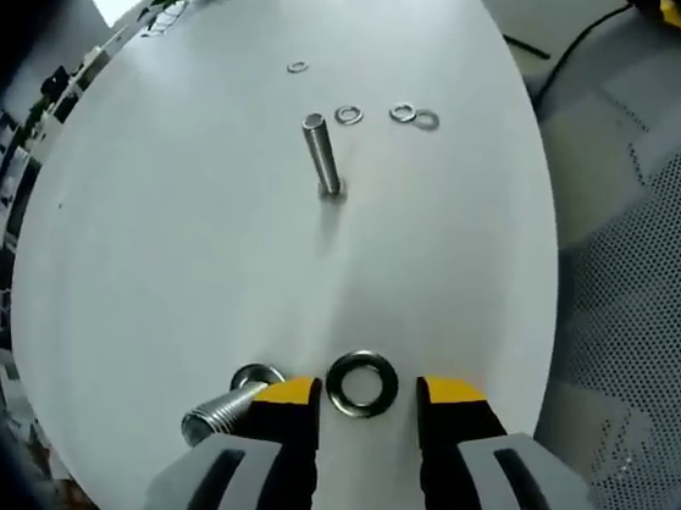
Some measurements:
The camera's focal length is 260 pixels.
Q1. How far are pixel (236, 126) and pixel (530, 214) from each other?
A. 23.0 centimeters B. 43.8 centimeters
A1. A

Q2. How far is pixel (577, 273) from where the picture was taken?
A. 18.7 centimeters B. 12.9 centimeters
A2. B

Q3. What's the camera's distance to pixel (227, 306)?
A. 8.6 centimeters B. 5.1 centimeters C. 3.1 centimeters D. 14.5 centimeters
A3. D

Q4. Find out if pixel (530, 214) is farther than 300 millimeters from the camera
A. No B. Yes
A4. A

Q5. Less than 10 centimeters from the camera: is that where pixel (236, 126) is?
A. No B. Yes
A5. A

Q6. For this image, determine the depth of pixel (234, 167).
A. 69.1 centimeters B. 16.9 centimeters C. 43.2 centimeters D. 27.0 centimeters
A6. B

